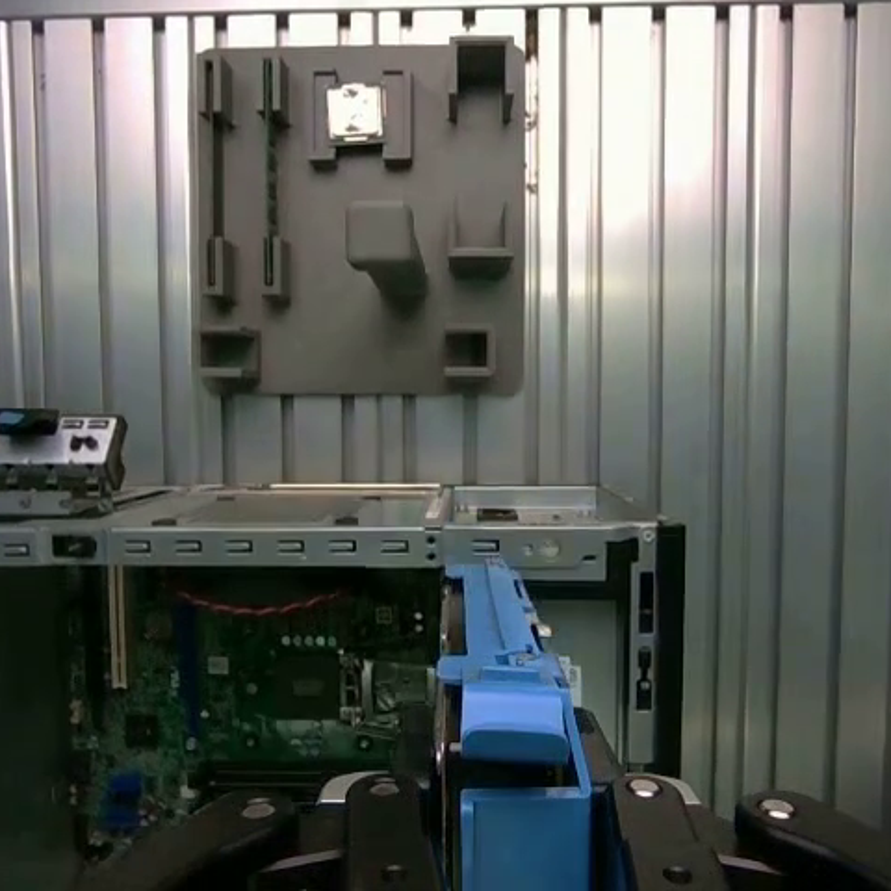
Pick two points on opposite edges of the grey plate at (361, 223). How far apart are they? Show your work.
Actual span ≈ 21.5 cm
Edges: (361, 49), (361, 394)
Span in pixels = 394 - 49 = 345 px
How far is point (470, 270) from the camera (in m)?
0.461
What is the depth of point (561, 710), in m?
0.127
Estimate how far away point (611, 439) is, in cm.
47.5
